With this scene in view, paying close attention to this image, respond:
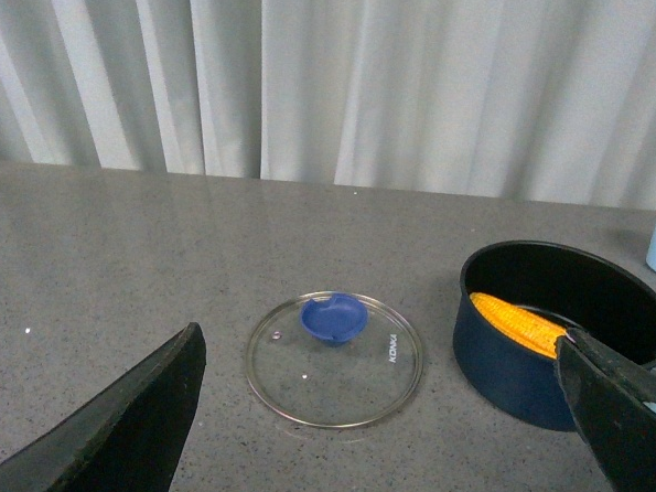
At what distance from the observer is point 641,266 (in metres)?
0.563

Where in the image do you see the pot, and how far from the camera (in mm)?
(514,365), 338 mm

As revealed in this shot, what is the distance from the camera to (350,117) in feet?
2.248

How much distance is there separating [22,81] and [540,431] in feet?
2.903

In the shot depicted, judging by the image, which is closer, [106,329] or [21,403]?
[21,403]

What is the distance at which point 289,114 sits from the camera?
70.0 cm

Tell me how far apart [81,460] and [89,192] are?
0.776 metres

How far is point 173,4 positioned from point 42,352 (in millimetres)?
505

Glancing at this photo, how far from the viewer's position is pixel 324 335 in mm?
378

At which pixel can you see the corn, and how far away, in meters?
[518, 323], 0.357 meters

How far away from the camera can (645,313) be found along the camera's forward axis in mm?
377

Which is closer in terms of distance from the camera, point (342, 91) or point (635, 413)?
point (635, 413)

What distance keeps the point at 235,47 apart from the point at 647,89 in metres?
0.605

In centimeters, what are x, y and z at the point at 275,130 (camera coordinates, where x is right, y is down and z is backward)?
(-8.5, -18.6, -71.5)

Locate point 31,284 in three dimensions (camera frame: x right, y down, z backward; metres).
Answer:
(-0.351, 0.045, -0.522)

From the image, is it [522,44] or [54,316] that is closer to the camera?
[54,316]

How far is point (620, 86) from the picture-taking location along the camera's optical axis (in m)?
0.602

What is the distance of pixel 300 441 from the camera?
347 mm

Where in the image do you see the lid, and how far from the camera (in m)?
[336,359], 0.422 m

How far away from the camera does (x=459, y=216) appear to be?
2.213ft
